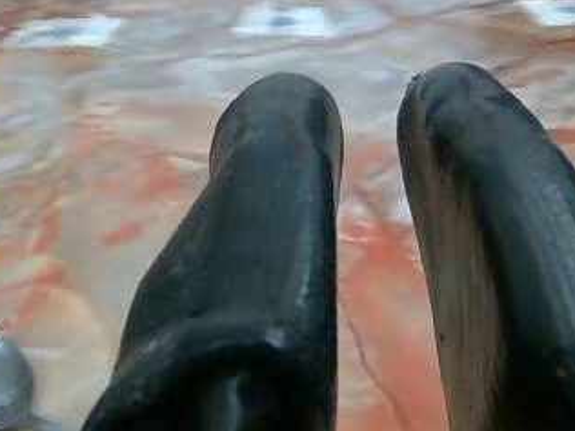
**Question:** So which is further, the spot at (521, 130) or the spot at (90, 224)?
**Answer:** the spot at (90, 224)

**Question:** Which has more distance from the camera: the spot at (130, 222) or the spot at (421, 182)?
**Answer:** the spot at (130, 222)

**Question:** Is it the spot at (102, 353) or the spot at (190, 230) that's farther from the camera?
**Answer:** the spot at (102, 353)

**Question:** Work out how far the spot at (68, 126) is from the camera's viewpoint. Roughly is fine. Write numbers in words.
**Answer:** fifty-two centimetres

